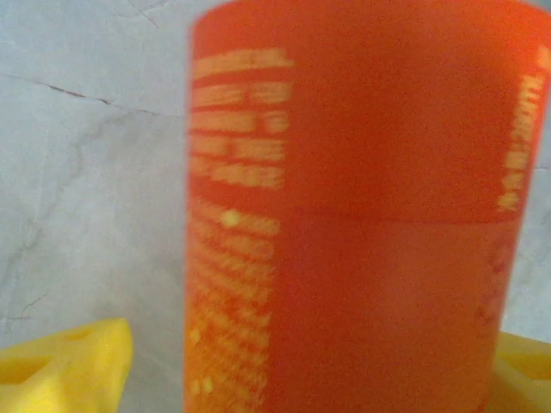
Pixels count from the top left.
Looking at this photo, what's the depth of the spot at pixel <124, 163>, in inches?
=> Looks like 3.9 in.
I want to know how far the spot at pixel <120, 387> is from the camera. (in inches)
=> Looks like 3.4 in.
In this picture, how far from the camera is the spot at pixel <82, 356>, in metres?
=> Depth: 0.070 m.
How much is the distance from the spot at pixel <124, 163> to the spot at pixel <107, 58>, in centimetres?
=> approx 3.1 cm
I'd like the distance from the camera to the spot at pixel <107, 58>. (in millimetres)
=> Approximately 98 mm.
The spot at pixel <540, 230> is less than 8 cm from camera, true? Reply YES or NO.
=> NO
